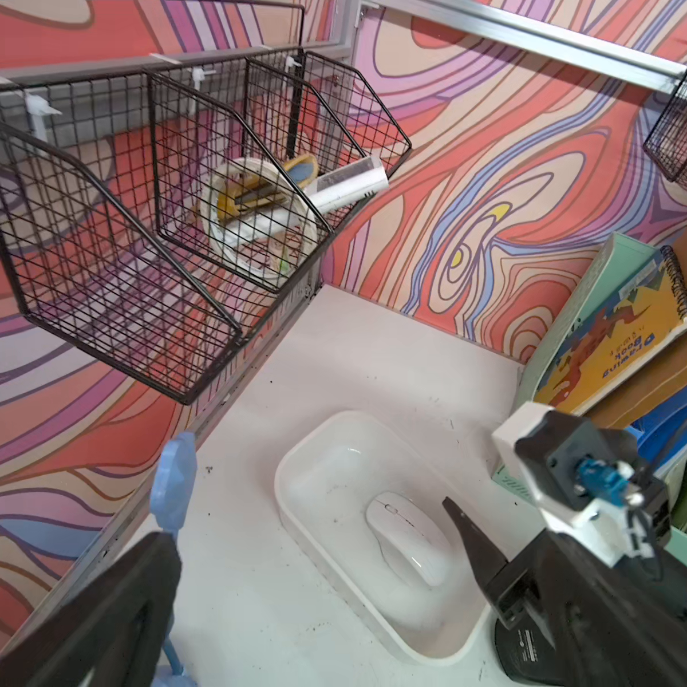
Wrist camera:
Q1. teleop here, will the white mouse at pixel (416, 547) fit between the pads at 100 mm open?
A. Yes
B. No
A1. A.

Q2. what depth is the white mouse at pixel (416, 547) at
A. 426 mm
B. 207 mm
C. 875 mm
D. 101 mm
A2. A.

